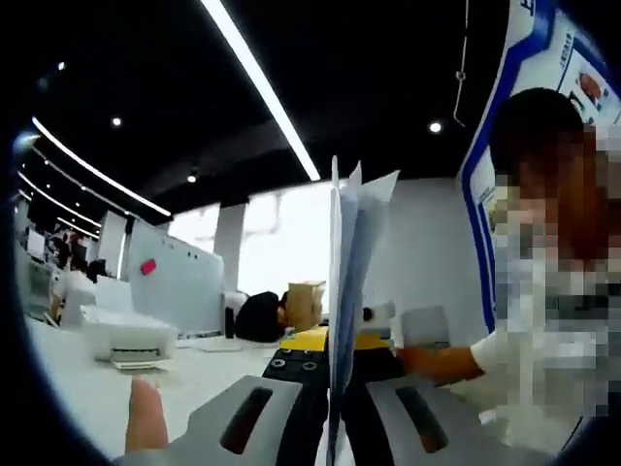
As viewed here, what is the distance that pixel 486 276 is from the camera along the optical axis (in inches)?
72.49

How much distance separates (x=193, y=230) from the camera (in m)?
3.502

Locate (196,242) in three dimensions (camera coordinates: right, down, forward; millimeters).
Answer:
(-2535, 156, 3373)

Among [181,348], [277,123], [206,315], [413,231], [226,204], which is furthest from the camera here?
[226,204]

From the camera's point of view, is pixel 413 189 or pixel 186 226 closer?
pixel 413 189

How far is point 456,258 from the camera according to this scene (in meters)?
2.208

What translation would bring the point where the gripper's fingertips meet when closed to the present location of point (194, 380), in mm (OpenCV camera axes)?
(-427, 420, 300)

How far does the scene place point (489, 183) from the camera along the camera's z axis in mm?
1657

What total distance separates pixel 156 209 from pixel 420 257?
5.034 meters

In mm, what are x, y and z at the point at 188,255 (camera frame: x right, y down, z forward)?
(-926, 144, 1132)

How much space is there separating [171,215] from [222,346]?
430.4cm

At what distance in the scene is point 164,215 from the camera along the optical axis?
3.635 m

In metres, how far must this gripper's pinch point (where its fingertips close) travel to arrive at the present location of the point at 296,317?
1.617

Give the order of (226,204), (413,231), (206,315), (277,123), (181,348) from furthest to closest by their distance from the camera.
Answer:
(226,204) → (413,231) → (277,123) → (206,315) → (181,348)

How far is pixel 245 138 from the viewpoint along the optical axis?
2268 mm

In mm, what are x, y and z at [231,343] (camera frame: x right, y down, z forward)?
(-594, 673, 1032)

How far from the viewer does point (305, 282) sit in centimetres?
170.2

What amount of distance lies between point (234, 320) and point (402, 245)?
2.055m

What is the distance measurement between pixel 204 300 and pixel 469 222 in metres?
3.074

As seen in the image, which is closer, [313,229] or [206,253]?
[206,253]

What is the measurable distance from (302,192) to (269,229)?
29.77 inches

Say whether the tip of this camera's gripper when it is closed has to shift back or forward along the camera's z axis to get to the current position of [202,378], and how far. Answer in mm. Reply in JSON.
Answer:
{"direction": "forward", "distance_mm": 336}

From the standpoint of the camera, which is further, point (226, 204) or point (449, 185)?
point (226, 204)

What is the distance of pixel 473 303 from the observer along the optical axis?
6.440 feet

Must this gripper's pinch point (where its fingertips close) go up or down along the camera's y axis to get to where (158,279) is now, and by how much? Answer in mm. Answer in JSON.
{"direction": "down", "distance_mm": 204}

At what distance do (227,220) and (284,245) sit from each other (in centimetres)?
129.7

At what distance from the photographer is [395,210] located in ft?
8.614
